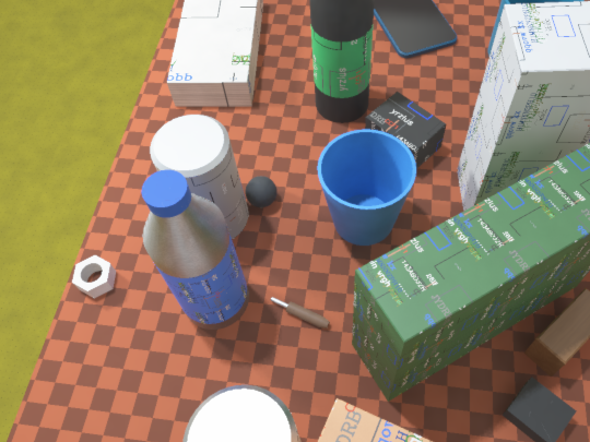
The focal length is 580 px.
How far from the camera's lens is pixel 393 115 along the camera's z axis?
590 mm

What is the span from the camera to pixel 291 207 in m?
0.587

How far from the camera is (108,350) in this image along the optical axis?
523mm

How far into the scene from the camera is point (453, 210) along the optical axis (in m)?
0.572

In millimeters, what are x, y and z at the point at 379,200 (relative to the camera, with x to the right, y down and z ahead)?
(85, -21, 579)

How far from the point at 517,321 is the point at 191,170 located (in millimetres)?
308

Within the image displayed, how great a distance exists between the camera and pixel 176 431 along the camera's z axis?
1.583 ft

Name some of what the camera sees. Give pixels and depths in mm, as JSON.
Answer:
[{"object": "cup", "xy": [366, 182], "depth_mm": 570}, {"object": "block", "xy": [568, 332], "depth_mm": 461}, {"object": "plug", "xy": [304, 313], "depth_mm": 517}, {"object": "box", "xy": [409, 126], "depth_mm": 581}]

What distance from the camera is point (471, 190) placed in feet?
1.757

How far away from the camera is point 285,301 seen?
535mm

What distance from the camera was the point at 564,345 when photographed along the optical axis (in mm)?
456

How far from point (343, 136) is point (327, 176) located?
38 mm

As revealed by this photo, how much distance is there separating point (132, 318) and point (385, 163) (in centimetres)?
27.4

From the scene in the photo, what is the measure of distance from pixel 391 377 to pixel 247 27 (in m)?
0.436

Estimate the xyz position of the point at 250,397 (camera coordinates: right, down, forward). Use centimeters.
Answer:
(-2.9, 11.6, 38.3)
